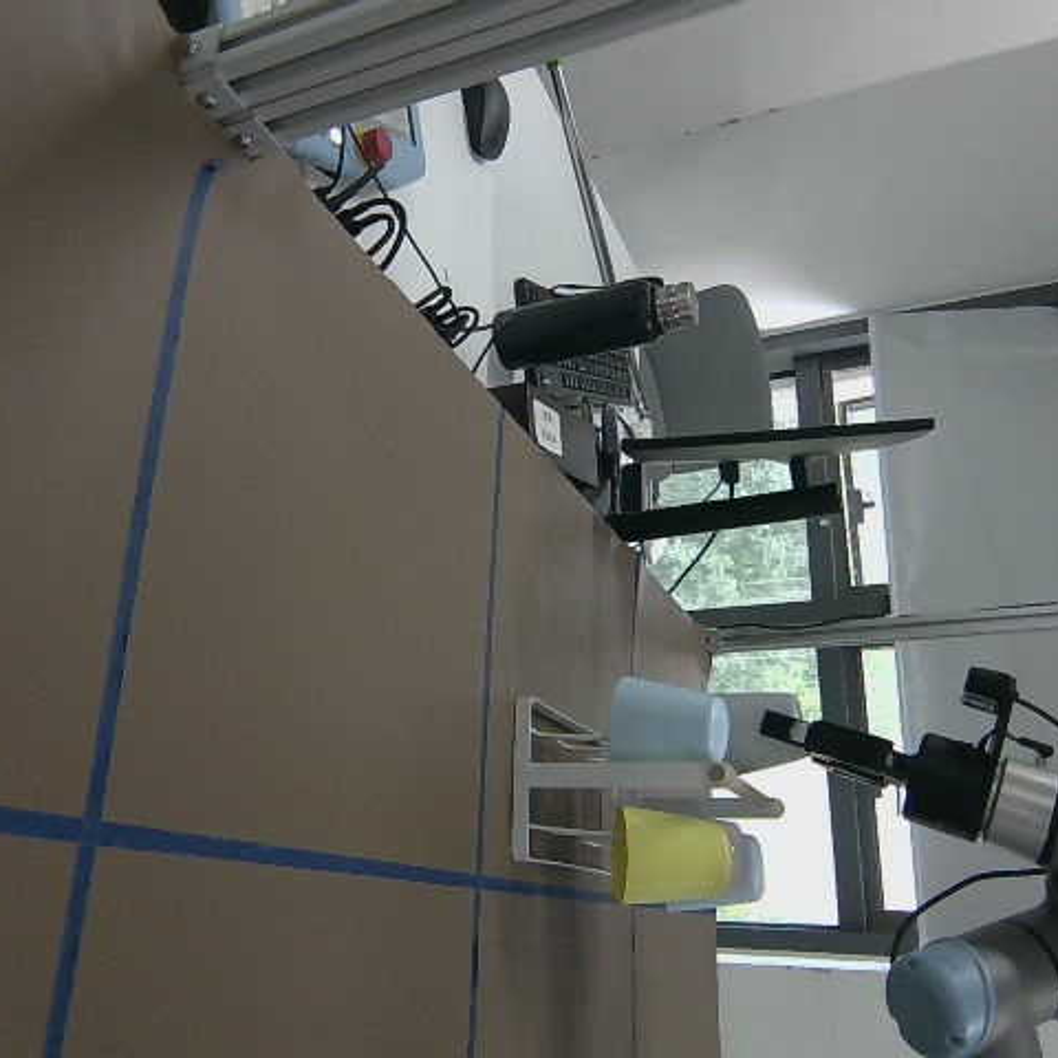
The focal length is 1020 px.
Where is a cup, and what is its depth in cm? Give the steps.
Location: (662, 721)
Endpoints: (609, 719), (728, 719)
Apparent size = 728 - 609 = 119 px
Physical size ≈ 9.4 cm
Depth = focal length * physical size / apparent size = 1020 * 9.4 / 119 = 80.6 cm
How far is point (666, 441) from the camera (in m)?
1.110
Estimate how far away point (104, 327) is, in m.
0.469
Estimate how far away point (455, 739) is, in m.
0.748
